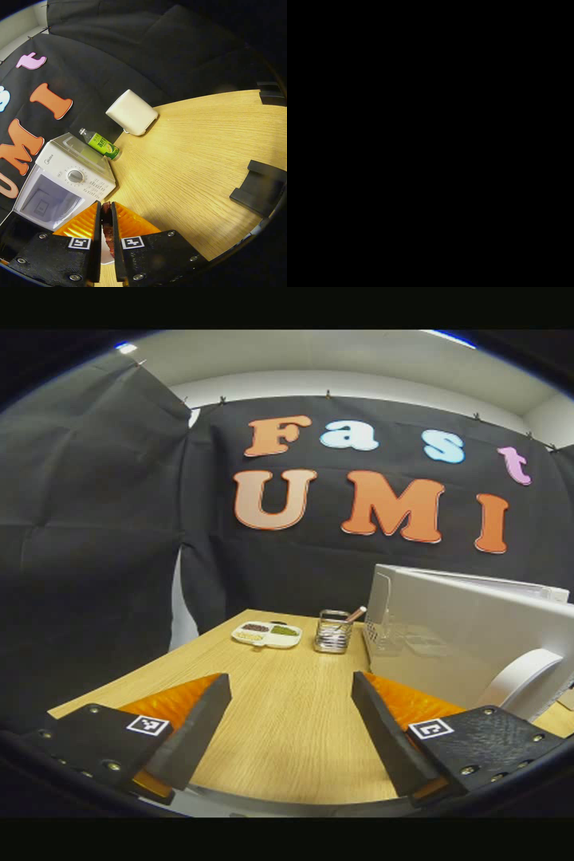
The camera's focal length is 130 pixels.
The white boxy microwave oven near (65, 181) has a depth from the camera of 10.4 in.
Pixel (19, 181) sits 21.9 in from the camera.
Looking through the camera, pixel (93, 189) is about 11.8 in away.
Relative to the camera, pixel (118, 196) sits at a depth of 11.9 in.
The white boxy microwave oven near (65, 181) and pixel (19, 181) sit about 30.4 in from each other.
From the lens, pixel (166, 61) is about 23.2 in away.
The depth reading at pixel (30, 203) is 12.9 in.
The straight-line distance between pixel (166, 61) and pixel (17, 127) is 40.6 in.
